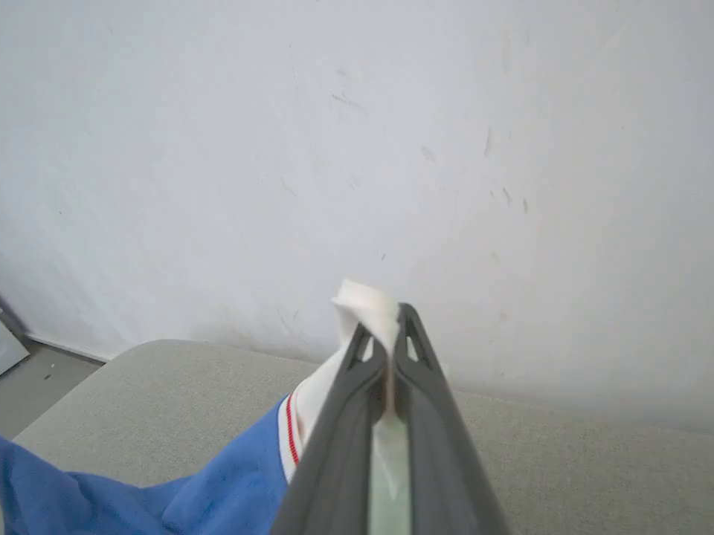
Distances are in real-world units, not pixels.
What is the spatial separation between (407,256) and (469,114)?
7.39 inches

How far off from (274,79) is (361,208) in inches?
6.78

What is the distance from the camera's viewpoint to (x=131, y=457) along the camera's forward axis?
442mm

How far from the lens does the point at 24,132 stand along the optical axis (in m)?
0.721

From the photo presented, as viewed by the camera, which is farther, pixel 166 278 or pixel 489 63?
pixel 166 278

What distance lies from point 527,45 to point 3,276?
171.4cm

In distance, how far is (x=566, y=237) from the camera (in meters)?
0.356

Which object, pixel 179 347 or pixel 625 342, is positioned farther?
pixel 179 347

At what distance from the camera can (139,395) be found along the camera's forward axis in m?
0.547

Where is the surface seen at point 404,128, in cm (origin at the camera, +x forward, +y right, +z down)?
(37.5, 4.9, -14.4)

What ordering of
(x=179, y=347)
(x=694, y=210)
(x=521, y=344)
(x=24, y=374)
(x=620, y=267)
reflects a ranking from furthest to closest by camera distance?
(x=24, y=374), (x=179, y=347), (x=521, y=344), (x=620, y=267), (x=694, y=210)

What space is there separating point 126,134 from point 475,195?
53.9 centimetres

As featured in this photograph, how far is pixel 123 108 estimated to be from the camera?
557 mm

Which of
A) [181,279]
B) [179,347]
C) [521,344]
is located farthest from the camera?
[181,279]

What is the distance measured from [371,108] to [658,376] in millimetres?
446

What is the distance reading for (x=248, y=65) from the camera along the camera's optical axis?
1.379 ft

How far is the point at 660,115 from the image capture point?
0.267 meters

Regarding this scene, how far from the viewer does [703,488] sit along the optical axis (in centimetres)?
27.3

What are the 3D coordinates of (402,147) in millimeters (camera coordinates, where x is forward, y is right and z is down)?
(387, 48, -128)

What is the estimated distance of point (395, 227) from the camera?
448 millimetres

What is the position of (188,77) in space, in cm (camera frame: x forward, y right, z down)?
(46.9, -20.9, -23.7)

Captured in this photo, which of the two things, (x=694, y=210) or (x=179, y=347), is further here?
(x=179, y=347)

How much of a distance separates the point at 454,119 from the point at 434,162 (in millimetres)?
48
